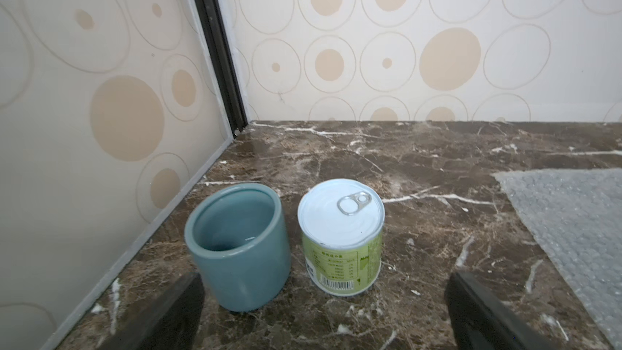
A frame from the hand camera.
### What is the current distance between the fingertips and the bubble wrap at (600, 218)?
Distance is 33.2 centimetres.

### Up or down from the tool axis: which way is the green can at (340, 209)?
To aim directly at the green can at (340, 209), the end effector must shift, in its own frame, down.

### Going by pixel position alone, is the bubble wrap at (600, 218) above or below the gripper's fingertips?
In the shot, the bubble wrap at (600, 218) is above the gripper's fingertips.

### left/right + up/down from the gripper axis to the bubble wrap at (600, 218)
Move 28.9 centimetres to the right and 9.1 centimetres down.

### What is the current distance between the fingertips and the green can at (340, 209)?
Distance is 11.9 centimetres.

